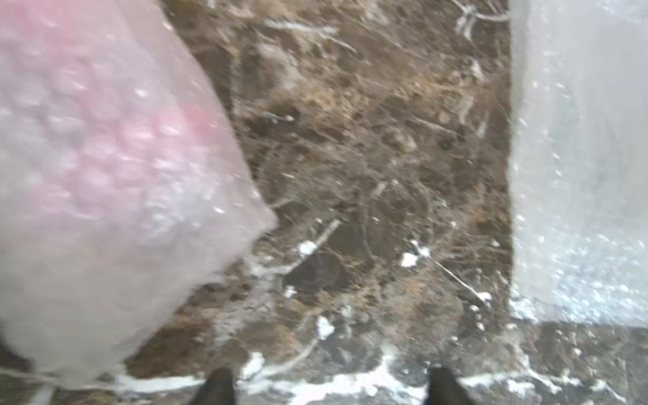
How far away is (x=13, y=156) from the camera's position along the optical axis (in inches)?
4.24

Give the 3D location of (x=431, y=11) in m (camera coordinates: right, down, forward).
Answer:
(0.080, -0.134, 0.274)

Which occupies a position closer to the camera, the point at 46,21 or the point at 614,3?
the point at 46,21

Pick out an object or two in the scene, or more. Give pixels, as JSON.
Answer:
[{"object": "clear bubble-wrap tube", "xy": [71, 117]}]

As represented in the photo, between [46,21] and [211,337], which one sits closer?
[46,21]

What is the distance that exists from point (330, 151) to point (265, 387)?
12.0 cm

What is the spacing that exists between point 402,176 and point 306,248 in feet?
0.250

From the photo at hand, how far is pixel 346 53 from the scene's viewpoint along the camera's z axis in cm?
24.1

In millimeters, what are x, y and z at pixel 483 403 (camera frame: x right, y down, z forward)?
(93, 108, 229)

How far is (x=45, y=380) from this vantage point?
0.161 meters

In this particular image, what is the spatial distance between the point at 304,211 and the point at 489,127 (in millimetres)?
154

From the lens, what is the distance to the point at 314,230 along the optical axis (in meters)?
0.212

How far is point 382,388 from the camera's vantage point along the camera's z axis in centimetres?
20.9

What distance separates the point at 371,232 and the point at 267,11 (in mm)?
141

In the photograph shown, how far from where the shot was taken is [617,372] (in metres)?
0.270

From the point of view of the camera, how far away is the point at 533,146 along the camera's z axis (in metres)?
0.263

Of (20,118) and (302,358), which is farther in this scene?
(302,358)

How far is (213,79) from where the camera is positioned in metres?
0.207
